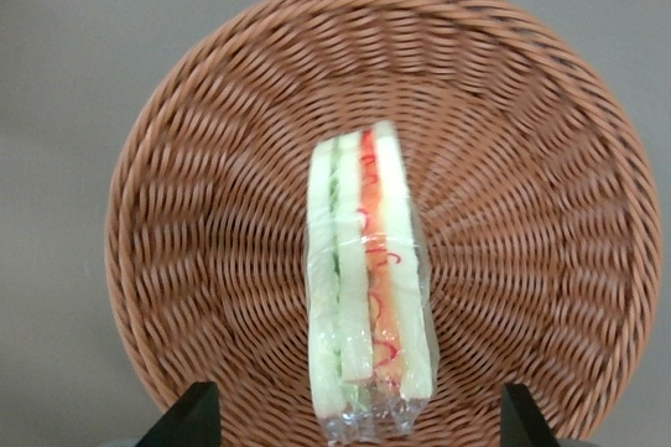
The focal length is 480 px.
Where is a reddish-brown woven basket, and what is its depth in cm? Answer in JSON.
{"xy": [532, 185], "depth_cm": 28.4}
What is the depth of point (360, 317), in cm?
19.4
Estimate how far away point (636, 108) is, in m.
0.290
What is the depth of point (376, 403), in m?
0.183
